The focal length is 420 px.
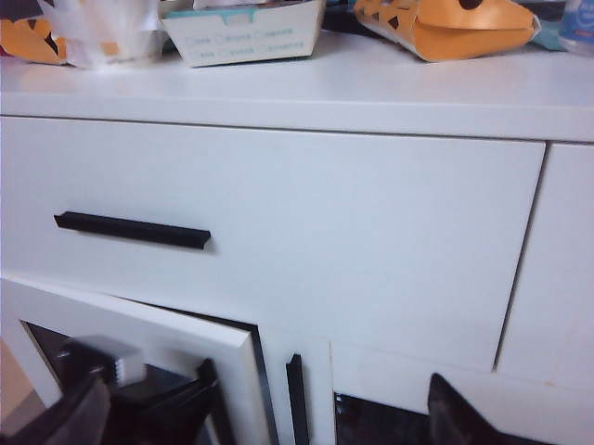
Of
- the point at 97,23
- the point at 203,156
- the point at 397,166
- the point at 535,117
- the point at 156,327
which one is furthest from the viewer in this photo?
the point at 156,327

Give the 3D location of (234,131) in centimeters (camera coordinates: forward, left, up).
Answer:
(28.5, 4.6, 6.1)

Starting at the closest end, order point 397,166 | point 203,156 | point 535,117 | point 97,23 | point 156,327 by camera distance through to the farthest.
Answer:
point 535,117, point 397,166, point 203,156, point 97,23, point 156,327

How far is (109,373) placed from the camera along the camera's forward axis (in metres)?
0.288

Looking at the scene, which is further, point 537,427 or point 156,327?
point 156,327

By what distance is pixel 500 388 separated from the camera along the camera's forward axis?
32.4 centimetres

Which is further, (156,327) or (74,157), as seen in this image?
(156,327)

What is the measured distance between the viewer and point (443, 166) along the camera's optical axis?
249 mm

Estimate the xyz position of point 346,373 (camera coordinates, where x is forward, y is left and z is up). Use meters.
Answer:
(0.374, -0.039, -0.135)

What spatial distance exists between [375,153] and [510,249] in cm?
10.2

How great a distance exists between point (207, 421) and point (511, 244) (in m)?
0.304

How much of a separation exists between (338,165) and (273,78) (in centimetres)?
9.4

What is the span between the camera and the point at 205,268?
14.31 inches

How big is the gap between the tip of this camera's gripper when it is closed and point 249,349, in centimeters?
30.8

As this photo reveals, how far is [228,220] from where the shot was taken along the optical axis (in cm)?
32.7

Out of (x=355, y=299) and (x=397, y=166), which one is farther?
(x=355, y=299)

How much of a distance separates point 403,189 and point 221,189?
133mm

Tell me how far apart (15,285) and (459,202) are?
19.04 inches

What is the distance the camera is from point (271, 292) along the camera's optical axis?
35.2 cm

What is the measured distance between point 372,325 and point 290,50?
233 mm

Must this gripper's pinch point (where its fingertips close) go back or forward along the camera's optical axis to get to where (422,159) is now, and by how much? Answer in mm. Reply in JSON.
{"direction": "forward", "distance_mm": 156}

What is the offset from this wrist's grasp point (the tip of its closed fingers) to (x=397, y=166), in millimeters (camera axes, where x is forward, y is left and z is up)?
(163, -67, 71)

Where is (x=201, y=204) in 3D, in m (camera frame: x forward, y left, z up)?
(0.327, 0.078, 0.013)

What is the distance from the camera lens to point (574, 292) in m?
0.263

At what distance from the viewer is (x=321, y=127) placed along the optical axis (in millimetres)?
263

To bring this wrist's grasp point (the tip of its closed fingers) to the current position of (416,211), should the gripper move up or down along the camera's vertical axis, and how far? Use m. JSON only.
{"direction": "up", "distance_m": 0.043}

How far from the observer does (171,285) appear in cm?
39.1
